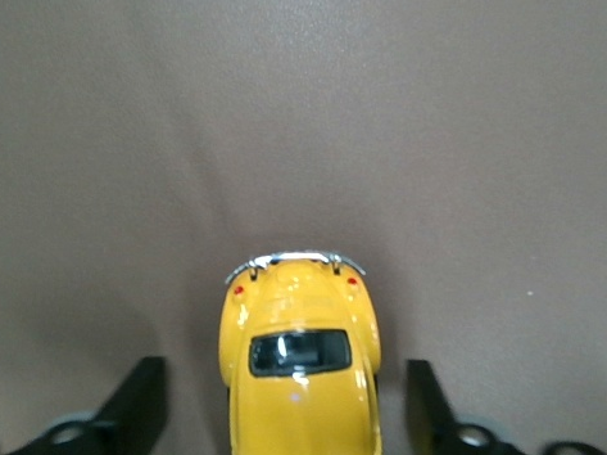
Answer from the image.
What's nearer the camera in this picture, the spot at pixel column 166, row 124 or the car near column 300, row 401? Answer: the car near column 300, row 401
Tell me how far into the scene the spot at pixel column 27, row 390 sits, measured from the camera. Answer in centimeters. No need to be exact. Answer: roughly 16 centimeters
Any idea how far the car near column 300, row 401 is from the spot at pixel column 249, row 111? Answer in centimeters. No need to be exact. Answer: roughly 9 centimeters
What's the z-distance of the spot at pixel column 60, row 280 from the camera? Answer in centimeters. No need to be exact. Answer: roughly 16 centimeters
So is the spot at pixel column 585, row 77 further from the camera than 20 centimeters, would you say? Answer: no
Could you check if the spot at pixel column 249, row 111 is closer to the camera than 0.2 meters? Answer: yes
